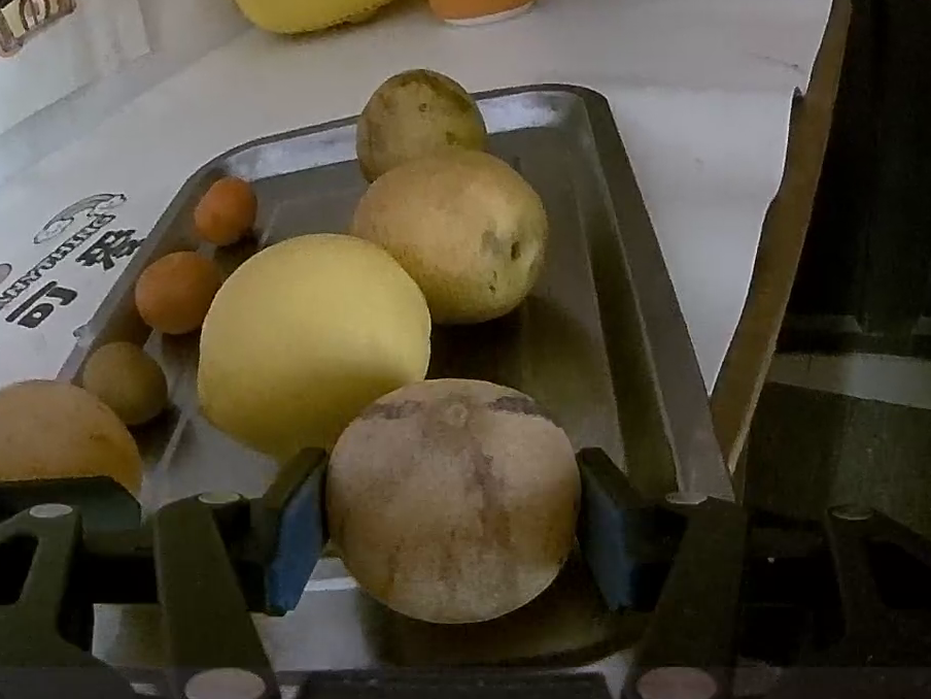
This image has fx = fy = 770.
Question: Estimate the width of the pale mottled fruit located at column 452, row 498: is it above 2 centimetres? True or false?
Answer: True

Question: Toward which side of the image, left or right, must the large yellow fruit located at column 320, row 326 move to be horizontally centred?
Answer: Right

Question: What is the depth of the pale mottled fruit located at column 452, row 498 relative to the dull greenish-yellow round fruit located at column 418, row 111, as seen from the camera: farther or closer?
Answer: Closer

